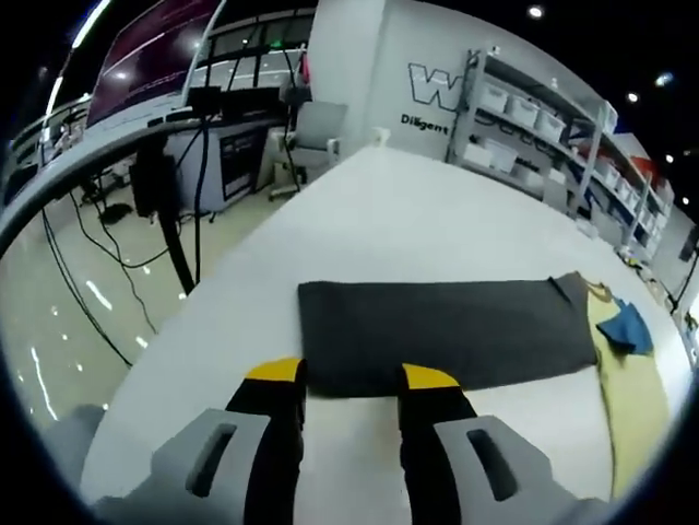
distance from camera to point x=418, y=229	30.8 cm
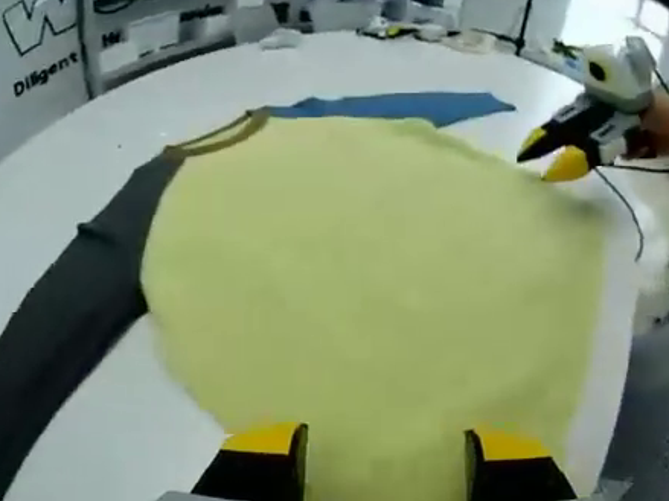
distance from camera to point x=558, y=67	218.9 cm
